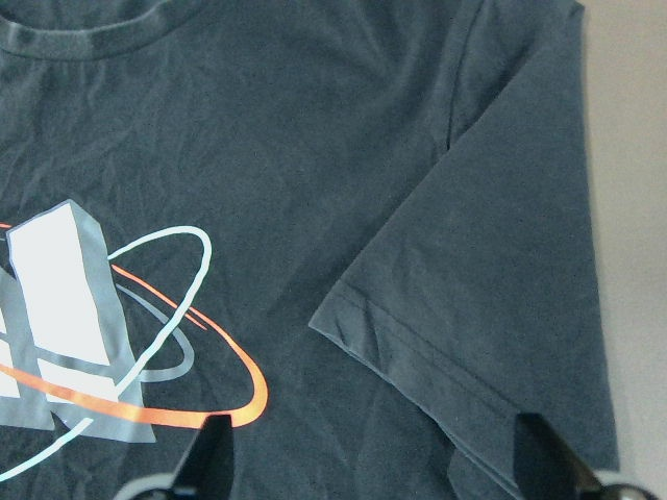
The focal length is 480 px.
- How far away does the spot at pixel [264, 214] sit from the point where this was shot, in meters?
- Somewhere near 0.23 m.
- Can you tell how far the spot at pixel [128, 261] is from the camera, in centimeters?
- Looks like 24 cm.
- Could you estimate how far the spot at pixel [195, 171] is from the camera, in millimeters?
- Depth: 240 mm.
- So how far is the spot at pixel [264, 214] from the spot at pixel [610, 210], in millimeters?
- About 160 mm, straight-line.
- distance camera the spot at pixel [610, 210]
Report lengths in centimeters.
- Roughly 22 cm.
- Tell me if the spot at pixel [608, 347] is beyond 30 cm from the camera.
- no
